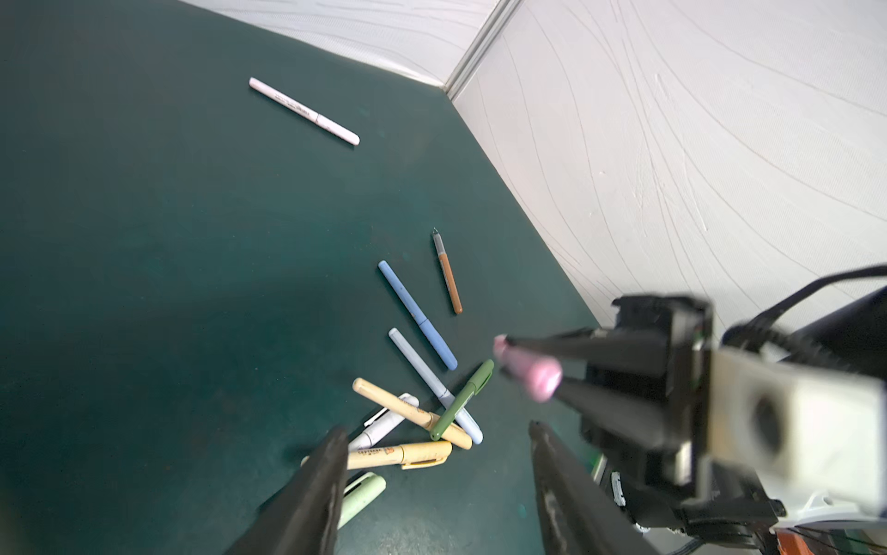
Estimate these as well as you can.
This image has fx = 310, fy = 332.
<question>Tell me the horizontal and vertical moves to align the end effector with the white pen at 272,93. Reply in plain English.</question>
<answer>Go 0.196 meters left and 0.094 meters up.</answer>
<question>what sideways move puts the gripper in line with the tan pen at 454,434? Reply in plain English.</question>
<answer>My estimate is 0.018 meters right.</answer>
<question>how far do I still have to push forward to be even with the tan pen at 454,434
Reply in plain English.</question>
<answer>Close to 0.133 meters.</answer>
<question>Could you estimate how far the light green pen at 482,376 is from the camera? Reply in plain English.</question>
<answer>I'd say 0.350 meters.</answer>
